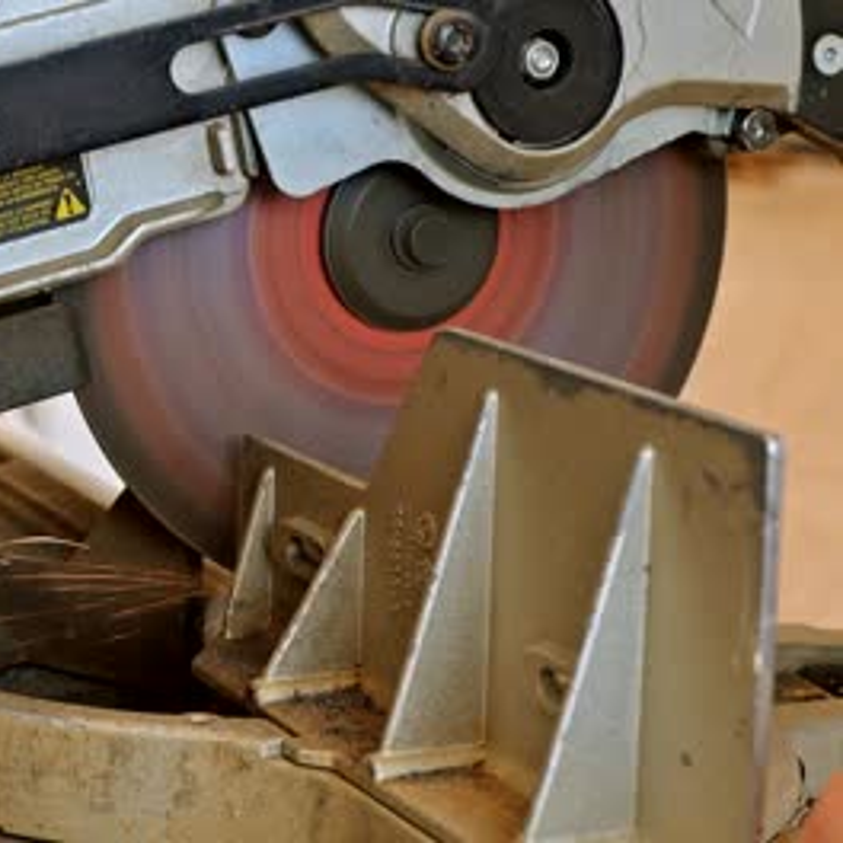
In camera coordinates, the yellow warning label has a depth of 4 feet.
From the viewpoint of this photo, the black disc hub @ [407, 250] is 4 feet away.
